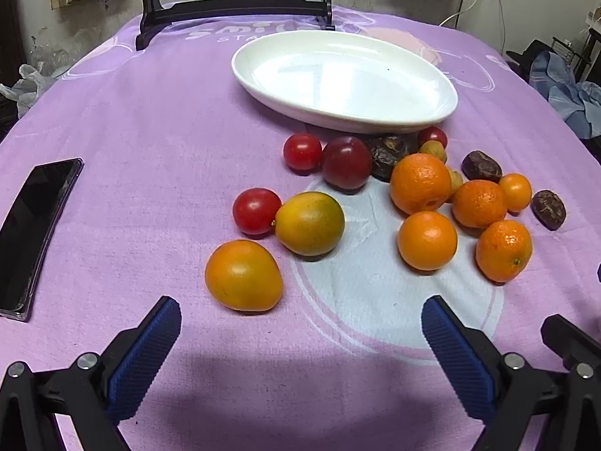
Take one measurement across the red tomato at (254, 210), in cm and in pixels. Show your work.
Actual size ~ 3.0 cm
Edges: (246, 233), (263, 188)
Size in the image = sqrt((263 - 246)**2 + (233 - 188)**2) = 48 px
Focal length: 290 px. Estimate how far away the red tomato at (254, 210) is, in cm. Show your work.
Depth = focal length * actual size / size in the image = 290 * 3.0 / 48 = 18.1 cm
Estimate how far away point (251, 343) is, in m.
0.145
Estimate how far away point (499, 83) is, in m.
0.391
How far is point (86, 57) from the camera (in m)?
0.365
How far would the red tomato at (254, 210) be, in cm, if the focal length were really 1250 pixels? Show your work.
Depth = focal length * actual size / size in the image = 1250 * 3.0 / 48 = 78.1 cm
